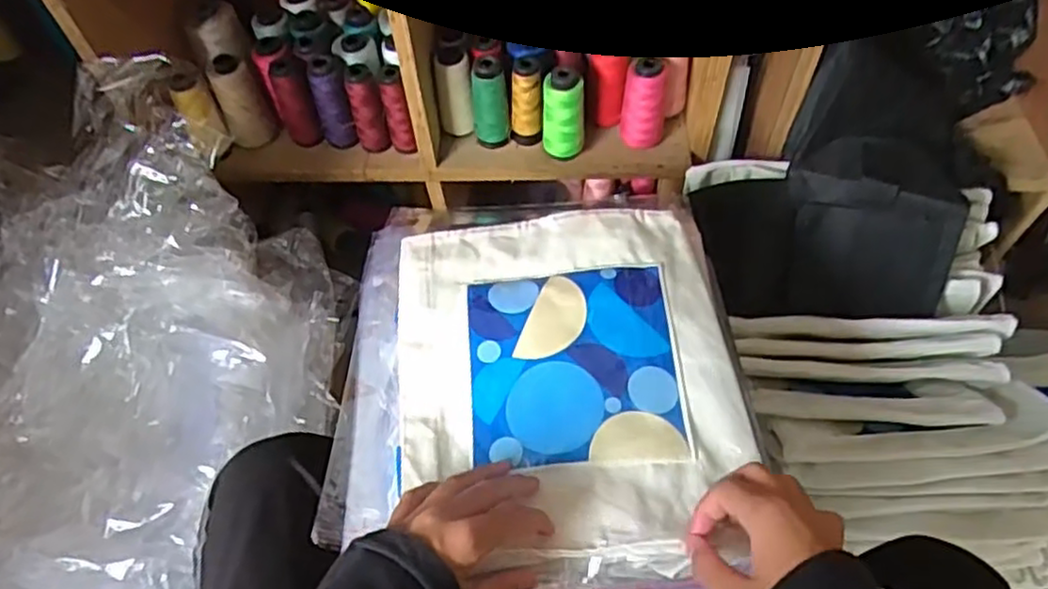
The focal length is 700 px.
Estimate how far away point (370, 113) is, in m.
0.850
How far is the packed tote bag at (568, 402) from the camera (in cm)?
51.6
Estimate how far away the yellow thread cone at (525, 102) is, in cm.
85.4
